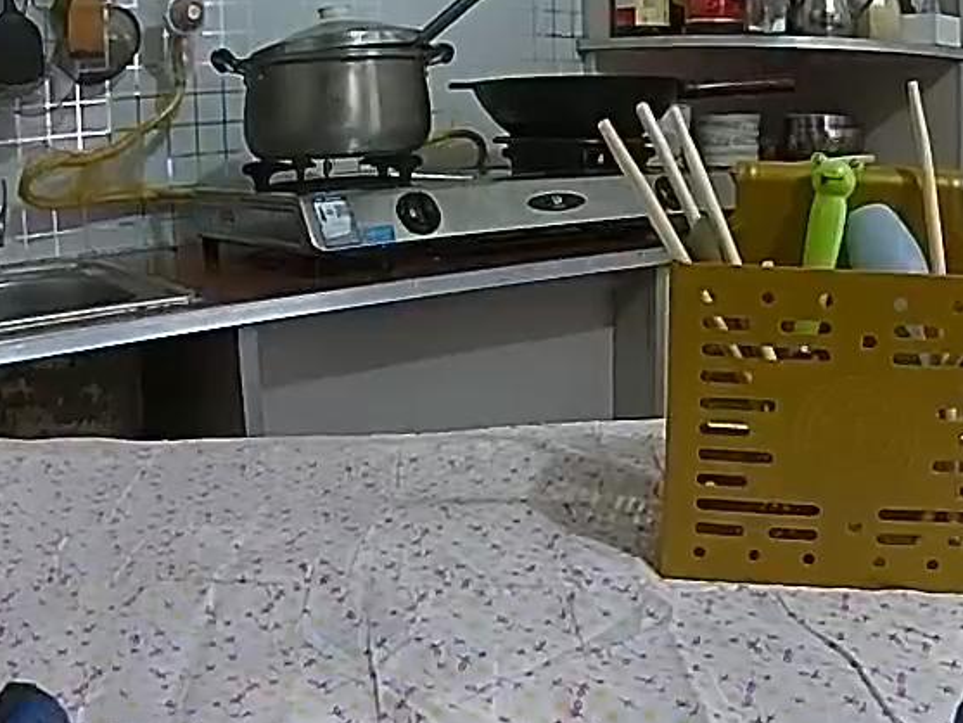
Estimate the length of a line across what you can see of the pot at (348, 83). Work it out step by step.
Physical span: about 18.2 cm
Opposite edges: (352, 16), (383, 158)
Apparent span = sqrt((383 - 352)^2 + (158 - 16)^2) = 145 px
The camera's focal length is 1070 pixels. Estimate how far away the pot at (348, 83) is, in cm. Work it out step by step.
Distance = focal length * physical span / apparent span = 1070 * 18.2 / 145 = 134.3 cm
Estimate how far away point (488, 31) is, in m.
1.834
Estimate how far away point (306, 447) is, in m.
0.586
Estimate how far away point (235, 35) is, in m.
1.545
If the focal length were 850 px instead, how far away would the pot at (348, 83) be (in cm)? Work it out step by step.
Distance = focal length * physical span / apparent span = 850 * 18.2 / 145 = 106.7 cm
